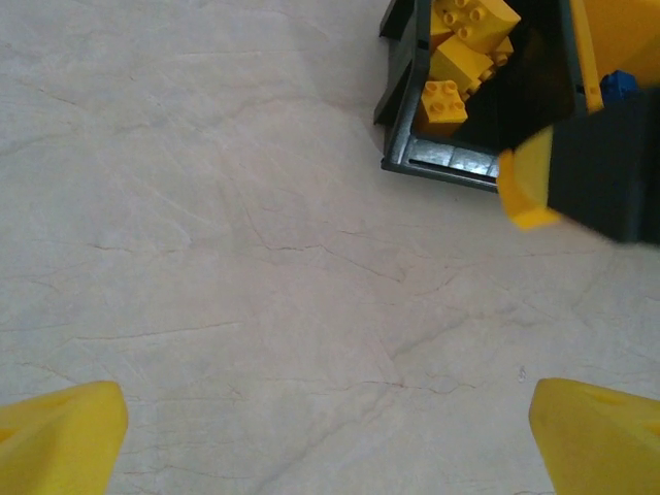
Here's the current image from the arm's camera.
[request] what correction lines the end effector up with the black rectangular plastic bin at (534, 92)? horizontal and vertical
Give it in cm. Round it. Digits only. Count right and down as positive.
[reply] 16, -5
[request] Along the line the hand is pointing, how far ahead of the fingertips does the black rectangular plastic bin at (534, 92) lie? Give it in cm. Round it. Digits only.
[reply] 25
